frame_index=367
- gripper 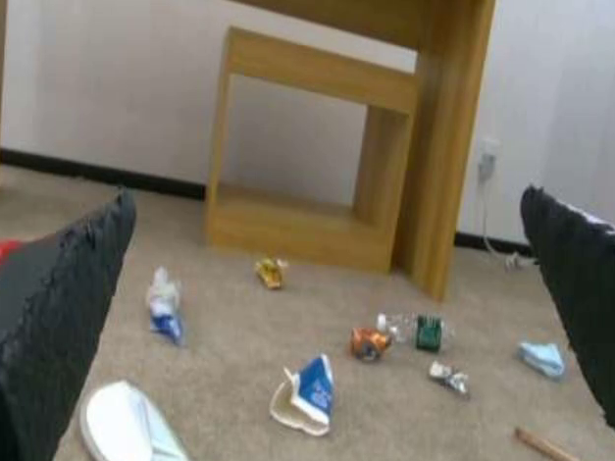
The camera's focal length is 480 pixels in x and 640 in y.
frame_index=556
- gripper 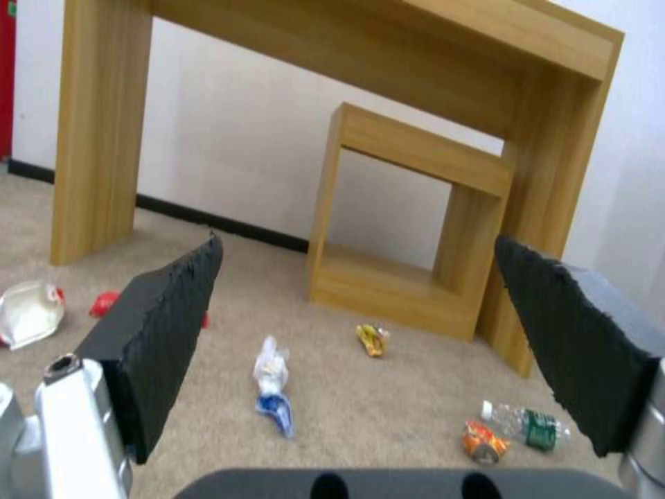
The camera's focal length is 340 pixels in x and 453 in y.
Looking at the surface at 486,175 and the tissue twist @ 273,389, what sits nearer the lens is the tissue twist @ 273,389.
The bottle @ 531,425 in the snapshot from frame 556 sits 0.71 m from the camera.
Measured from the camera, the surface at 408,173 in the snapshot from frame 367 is 1.60 m away.
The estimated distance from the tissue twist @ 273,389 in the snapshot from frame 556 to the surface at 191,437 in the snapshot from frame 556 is 0.14 m.
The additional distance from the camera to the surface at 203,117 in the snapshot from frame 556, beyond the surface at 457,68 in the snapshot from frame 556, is 0.23 m.
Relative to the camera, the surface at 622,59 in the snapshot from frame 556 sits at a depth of 1.54 m.
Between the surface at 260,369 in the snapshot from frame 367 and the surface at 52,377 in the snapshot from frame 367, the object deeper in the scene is the surface at 260,369 in the snapshot from frame 367.
